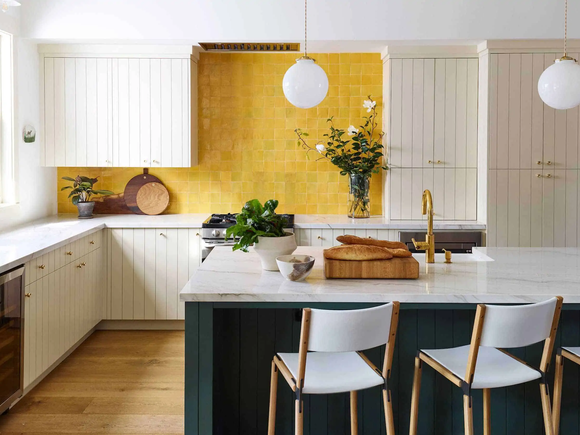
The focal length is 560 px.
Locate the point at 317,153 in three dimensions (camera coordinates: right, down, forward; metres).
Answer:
(0.24, -0.56, 4.88)

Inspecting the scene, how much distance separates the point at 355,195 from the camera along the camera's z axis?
452 centimetres

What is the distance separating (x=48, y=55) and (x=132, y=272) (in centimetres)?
179

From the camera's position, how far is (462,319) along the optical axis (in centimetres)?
242

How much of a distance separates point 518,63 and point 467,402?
301 cm

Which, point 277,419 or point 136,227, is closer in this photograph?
point 277,419

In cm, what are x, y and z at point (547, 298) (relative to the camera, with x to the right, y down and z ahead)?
(95, 30, 207)

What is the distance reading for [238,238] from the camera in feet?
11.5

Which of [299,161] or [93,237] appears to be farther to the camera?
[299,161]

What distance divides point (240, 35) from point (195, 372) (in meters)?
2.74

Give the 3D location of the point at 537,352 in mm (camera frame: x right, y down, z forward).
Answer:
(1071, 584, 2424)

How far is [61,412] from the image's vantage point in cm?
295

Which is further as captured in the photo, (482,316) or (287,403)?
(287,403)

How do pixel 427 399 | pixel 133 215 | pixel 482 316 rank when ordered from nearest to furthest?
pixel 482 316, pixel 427 399, pixel 133 215

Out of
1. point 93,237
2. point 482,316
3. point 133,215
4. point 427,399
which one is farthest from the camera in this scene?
point 133,215

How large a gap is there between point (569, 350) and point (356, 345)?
0.95 meters

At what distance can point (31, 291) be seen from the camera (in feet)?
9.98

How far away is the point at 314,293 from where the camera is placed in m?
2.08

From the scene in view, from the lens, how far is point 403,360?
2424mm

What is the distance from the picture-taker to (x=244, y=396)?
8.14ft

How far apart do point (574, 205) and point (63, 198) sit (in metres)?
4.13

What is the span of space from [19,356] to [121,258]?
1.41 meters

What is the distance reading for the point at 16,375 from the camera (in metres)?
2.89
